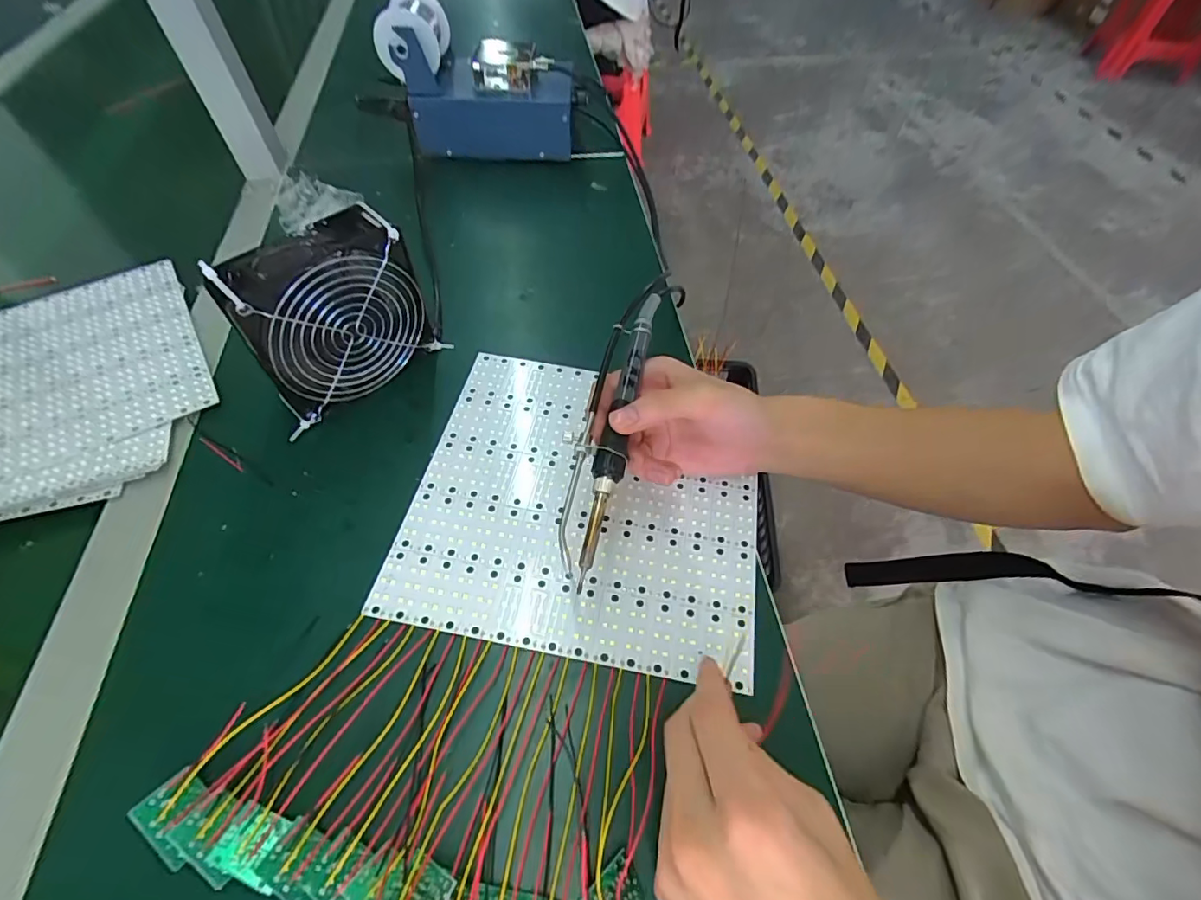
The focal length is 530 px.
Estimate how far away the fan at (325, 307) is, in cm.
38.1
